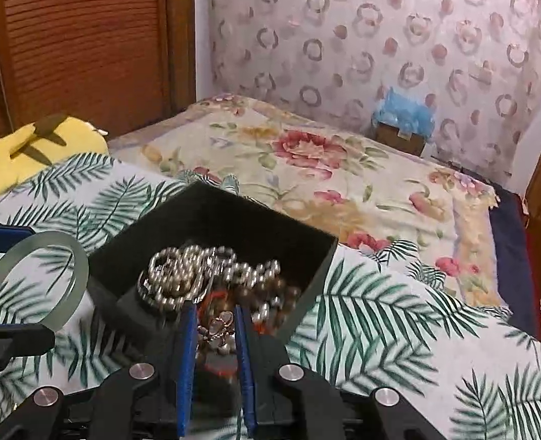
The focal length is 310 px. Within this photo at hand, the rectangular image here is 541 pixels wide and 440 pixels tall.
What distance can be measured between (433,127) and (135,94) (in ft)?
5.323

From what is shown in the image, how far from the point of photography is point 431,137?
5.775 feet

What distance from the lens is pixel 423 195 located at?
3.204 ft

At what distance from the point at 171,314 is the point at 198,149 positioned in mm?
875

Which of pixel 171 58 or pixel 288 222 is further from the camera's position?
pixel 171 58

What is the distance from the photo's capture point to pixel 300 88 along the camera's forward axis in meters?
1.967

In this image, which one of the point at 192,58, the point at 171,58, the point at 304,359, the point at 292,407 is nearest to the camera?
the point at 292,407

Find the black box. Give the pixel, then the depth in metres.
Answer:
(260, 233), 0.244 metres

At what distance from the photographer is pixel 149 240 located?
225mm

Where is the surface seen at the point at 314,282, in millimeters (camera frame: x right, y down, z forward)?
(28, 38, 187)

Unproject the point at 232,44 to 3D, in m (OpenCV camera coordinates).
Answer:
(-0.219, -1.250, 1.959)

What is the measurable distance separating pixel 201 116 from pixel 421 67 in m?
1.374

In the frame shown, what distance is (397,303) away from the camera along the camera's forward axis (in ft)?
0.796

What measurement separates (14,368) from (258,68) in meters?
2.188

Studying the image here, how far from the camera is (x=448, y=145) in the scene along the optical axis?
171.6 centimetres

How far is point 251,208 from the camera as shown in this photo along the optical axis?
239 mm

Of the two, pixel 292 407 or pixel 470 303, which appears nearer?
pixel 292 407

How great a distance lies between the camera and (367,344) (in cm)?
21.2
